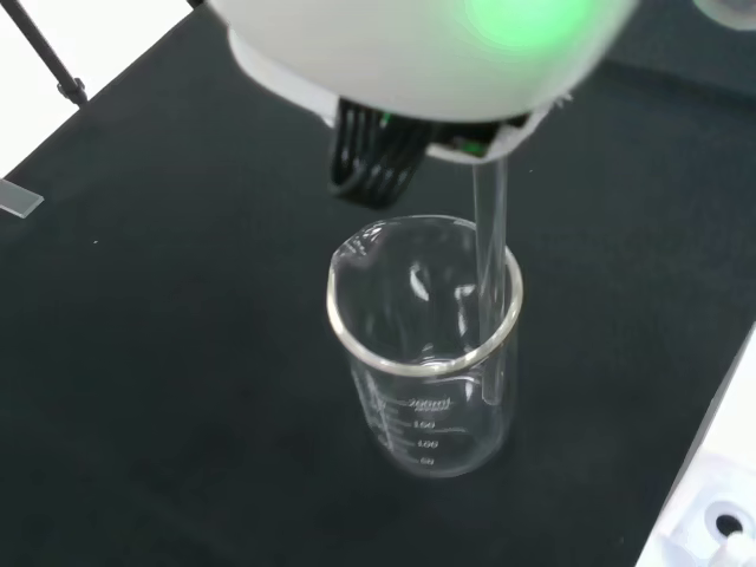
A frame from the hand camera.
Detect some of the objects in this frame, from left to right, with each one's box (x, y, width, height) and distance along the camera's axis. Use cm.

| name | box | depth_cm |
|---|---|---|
| black metal stand | [0, 0, 87, 106] | 109.7 |
| clear plastic piece | [0, 180, 44, 39] | 45.4 |
| clear glass beaker | [327, 216, 196, 261] | 24.1 |
| white plastic device | [637, 331, 119, 236] | 28.4 |

